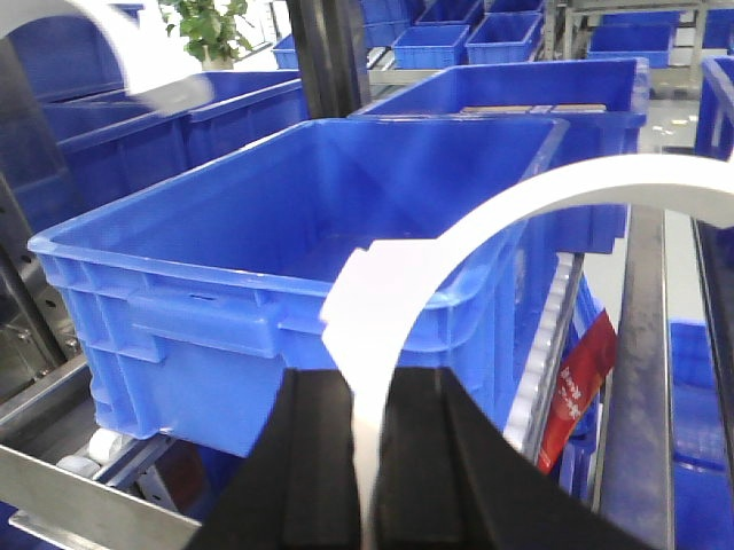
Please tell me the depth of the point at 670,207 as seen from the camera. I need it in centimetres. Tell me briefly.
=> The z-distance from the camera to the point at 670,207 is 11.9 centimetres.
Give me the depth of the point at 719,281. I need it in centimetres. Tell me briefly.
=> The distance from the camera to the point at 719,281 is 62.5 centimetres.
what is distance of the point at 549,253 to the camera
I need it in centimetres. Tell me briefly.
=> Along the camera's viewing axis, the point at 549,253 is 64.2 centimetres out.
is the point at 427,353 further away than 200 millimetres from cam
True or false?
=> true
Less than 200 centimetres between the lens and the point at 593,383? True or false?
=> true
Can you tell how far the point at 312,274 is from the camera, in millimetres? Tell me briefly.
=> The depth of the point at 312,274 is 692 millimetres.
